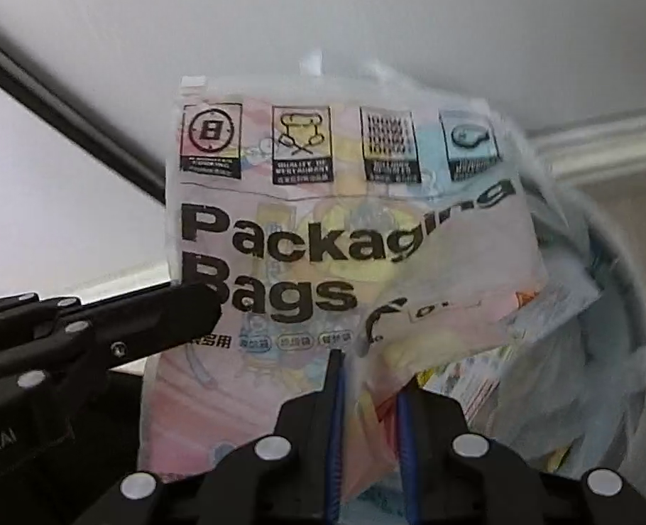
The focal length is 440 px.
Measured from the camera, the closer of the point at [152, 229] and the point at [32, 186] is the point at [32, 186].
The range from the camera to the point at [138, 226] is 55.3 centimeters.
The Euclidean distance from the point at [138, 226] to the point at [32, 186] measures 16.2 centimeters.
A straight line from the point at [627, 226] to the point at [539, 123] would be 20.8 centimeters long.
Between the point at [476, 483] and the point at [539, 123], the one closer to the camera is the point at [476, 483].
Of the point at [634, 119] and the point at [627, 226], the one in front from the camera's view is the point at [634, 119].
